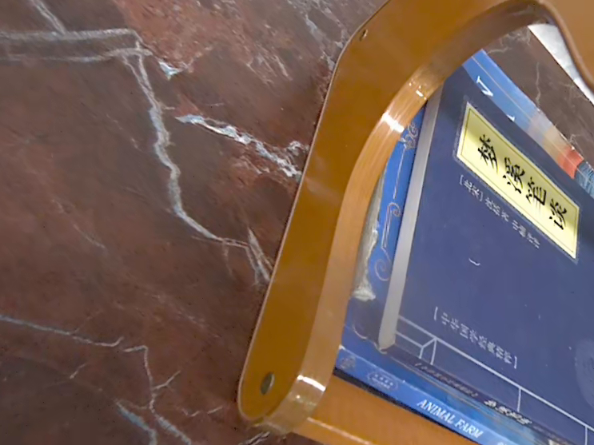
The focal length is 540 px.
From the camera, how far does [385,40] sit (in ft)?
0.77

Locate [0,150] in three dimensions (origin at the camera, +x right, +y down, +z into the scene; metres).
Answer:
(-0.082, -0.019, 0.182)

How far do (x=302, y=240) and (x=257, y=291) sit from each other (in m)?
0.02

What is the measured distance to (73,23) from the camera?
209 mm

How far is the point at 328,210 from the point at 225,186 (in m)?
0.04

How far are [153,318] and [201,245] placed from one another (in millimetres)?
30

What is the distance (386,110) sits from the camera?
0.645 feet

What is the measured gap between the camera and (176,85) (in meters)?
0.22

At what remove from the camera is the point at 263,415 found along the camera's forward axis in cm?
16.5

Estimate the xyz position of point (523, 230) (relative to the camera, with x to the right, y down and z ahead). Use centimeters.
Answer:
(10.5, 0.4, 23.3)

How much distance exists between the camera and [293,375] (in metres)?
0.16

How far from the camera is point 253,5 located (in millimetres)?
262

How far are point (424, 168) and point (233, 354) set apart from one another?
96 mm

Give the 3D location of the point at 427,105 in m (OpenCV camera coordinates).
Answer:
(0.056, -0.046, 0.222)

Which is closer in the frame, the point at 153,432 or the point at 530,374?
the point at 153,432

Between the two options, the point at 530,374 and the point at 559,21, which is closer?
the point at 559,21

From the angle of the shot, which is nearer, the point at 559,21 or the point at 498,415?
the point at 559,21

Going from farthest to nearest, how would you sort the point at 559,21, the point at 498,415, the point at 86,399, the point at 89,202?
the point at 498,415
the point at 89,202
the point at 86,399
the point at 559,21

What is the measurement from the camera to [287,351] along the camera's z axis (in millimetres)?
172

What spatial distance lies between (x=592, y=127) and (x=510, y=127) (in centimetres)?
27.7

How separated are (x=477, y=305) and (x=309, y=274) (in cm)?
6.9

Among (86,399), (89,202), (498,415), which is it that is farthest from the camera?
(498,415)

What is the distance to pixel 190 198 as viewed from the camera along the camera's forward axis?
0.21 metres
